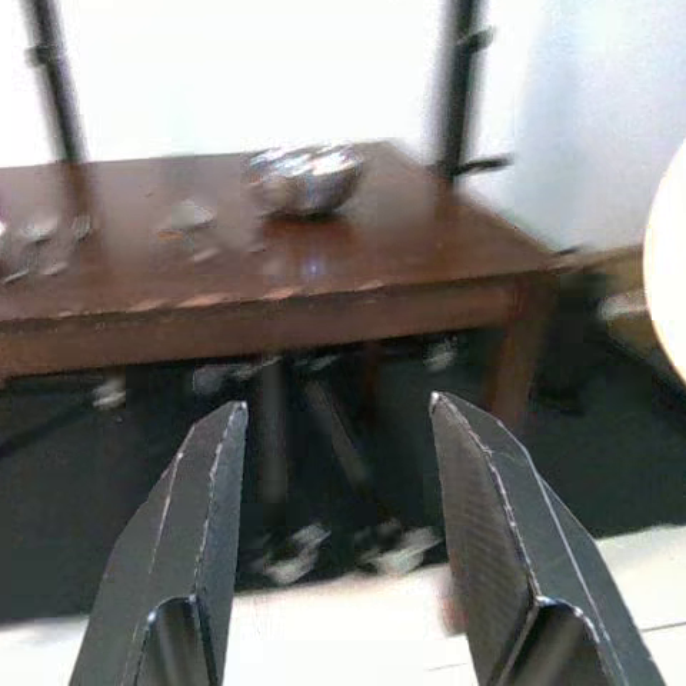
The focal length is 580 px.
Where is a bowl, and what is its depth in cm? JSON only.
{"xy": [296, 182], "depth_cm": 70.3}
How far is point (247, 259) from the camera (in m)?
0.613
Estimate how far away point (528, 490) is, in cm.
7.7
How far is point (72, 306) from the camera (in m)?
0.556
